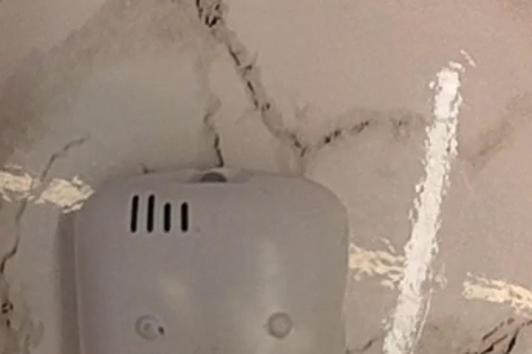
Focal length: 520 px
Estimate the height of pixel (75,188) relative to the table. 0 mm
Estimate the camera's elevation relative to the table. 94 mm
